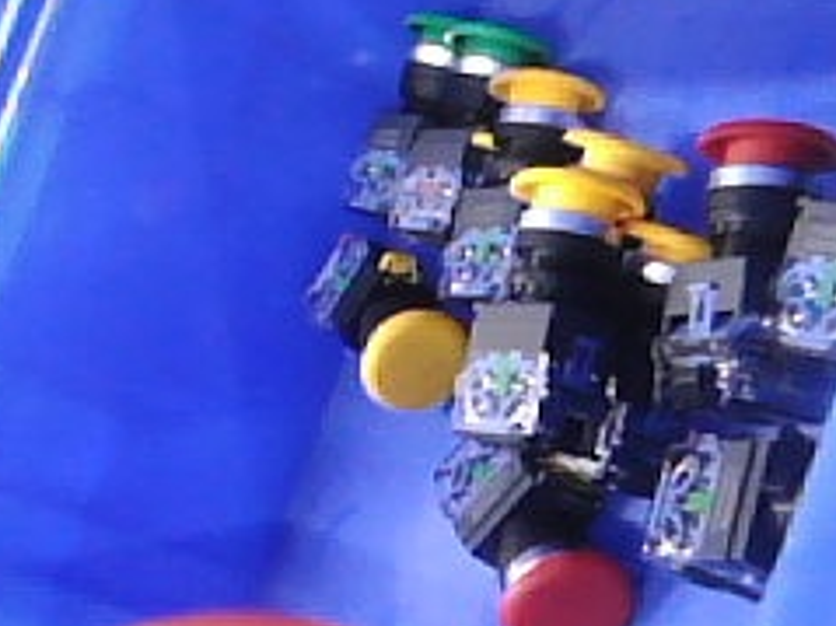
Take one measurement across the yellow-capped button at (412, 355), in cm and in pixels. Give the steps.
Real span ~ 3.4 cm
Endpoints: (402, 406), (422, 310)
Span in pixels = sqrt((422 - 402)**2 + (406 - 310)**2) = 98 px
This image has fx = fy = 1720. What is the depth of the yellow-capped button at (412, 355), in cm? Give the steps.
Distance = focal length * real span / span in pixels = 1720 * 3.4 / 98 = 59.7 cm
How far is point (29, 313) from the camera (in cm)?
60.1
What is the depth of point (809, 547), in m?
0.225
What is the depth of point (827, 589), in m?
0.220
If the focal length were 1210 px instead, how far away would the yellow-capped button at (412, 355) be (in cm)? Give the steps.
Distance = focal length * real span / span in pixels = 1210 * 3.4 / 98 = 42.0 cm
